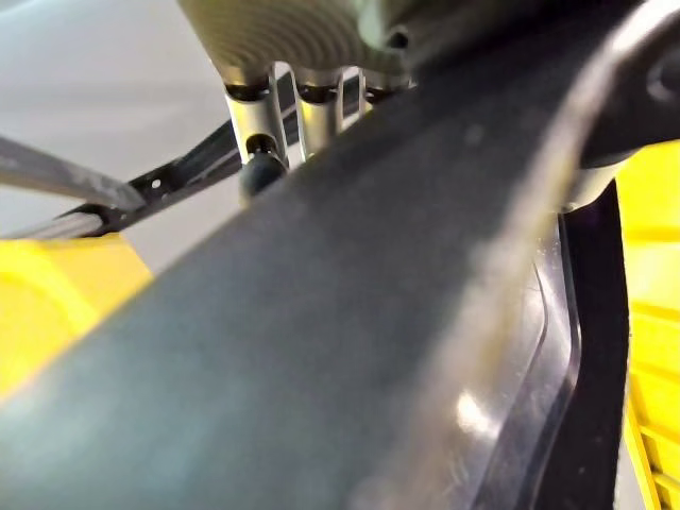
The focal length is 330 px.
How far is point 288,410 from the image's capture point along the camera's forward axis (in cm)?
4.3

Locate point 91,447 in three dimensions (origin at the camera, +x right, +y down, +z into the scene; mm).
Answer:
(-36, 24, 45)

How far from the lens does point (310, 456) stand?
0.134 ft

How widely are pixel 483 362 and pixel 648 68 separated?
48 mm

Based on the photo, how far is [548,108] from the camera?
4.7 centimetres

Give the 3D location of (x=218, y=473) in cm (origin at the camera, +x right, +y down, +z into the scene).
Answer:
(-1.6, 2.5, 4.1)

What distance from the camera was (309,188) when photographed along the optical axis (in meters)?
0.052

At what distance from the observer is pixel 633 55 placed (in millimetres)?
44

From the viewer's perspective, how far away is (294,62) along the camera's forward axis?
68 millimetres

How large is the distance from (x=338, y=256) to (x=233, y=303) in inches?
0.66

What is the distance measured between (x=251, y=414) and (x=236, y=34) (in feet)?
0.208

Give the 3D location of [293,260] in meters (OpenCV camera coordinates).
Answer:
(-0.008, -0.002, 0.048)

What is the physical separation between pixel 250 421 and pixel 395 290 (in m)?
0.026

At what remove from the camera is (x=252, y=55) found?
0.211 feet

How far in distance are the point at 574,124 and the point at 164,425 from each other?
71mm

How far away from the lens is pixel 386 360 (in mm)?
43

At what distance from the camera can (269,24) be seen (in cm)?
5.5

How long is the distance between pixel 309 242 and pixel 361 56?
0.036 meters
